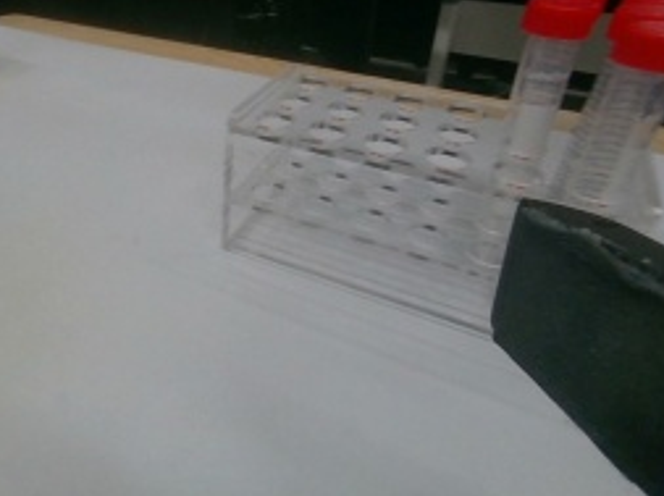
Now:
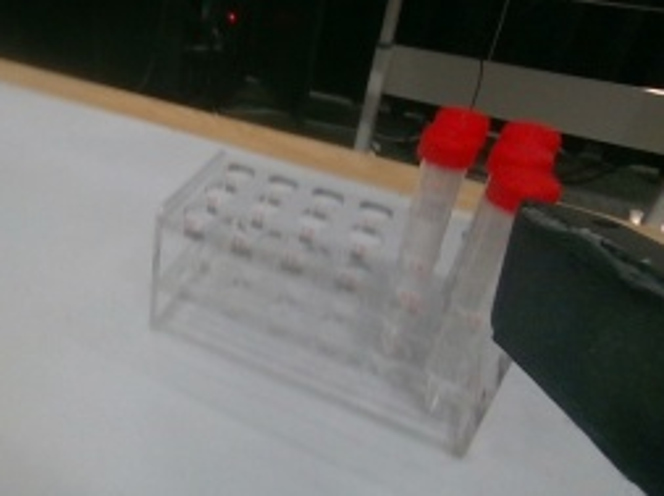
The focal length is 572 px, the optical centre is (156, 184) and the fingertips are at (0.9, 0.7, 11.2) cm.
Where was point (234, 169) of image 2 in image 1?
[307, 82]
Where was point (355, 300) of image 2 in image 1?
[451, 196]
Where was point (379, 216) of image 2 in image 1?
[469, 117]
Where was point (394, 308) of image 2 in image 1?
[498, 200]
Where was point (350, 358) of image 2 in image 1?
[445, 265]
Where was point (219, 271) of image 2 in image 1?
[295, 185]
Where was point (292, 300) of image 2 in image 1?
[378, 209]
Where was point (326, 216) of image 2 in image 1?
[411, 119]
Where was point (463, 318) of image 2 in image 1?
[582, 204]
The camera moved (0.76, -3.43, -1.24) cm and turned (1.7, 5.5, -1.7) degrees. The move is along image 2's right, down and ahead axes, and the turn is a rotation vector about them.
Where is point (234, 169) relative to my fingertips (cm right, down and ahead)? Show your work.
Match in image 1: (307, 82)
Lens distortion: small
Without the rotation = (307, 82) rotated by (-1.7, -5.5, 1.7) degrees = (252, 105)
Shift in y = 105 - 169 = -64 px
Pixels from centre = 105 - 184 = -79 px
Depth = (focal length × move down - pixels from centre × move ahead) / shift = (572 × (-3.43) - (-79) × (-1.24)) / (-64) = (-1961.96 - 97.96) / (-64) = -2059.92 / (-64) = 32.2 cm
Right of the camera = (x - centre x) × depth / focal length = (234 - 156) × 32.2 / 572 = 4.4 cm
Down from the camera = (y - centre y) × depth / focal length = (169 - 184) × 32.2 / 572 = -0.8 cm
Offset = (right, down, depth) - fingertips = (4.4, -0.8, 32.2) - (0.9, 0.7, 11.2) = (3.5, -1.5, 21.0) cm
If I closed now, would that point be between the fingertips? no
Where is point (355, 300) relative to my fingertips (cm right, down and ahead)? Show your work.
Match in image 1: (451, 196)
Lens distortion: small
Without the rotation = (451, 196) rotated by (-1.7, -5.5, 1.7) degrees = (384, 220)
Shift in y = 220 - 300 = -80 px
Pixels from centre = 220 - 184 = 36 px
Depth = (focal length × move down - pixels from centre × move ahead) / shift = (572 × (-3.43) - 36 × (-1.24)) / (-80) = (-1961.96 - (-44.64)) / (-80) = -1917.32 / (-80) = 24.0 cm
Right of the camera = (x - centre x) × depth / focal length = (355 - 156) × 24.0 / 572 = 8.3 cm
Down from the camera = (y - centre y) × depth / focal length = (300 - 184) × 24.0 / 572 = 4.9 cm
Offset = (right, down, depth) - fingertips = (8.3, 4.9, 24.0) - (0.9, 0.7, 11.2) = (7.4, 4.2, 12.8) cm
If I closed now, would that point be between the fingertips? no
